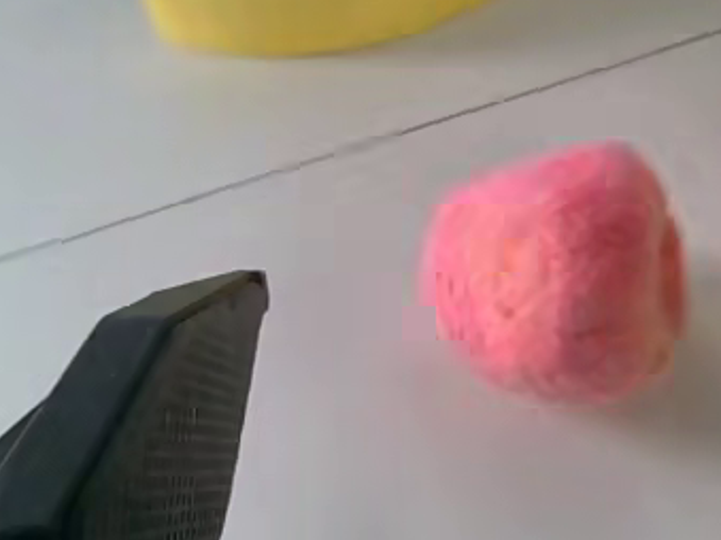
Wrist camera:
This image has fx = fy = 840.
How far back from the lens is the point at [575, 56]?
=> 285 mm
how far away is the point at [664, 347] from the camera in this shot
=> 178 mm
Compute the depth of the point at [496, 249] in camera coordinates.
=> 177 mm
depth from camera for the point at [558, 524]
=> 183 mm
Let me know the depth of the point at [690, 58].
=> 274 mm
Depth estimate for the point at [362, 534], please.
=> 188 mm
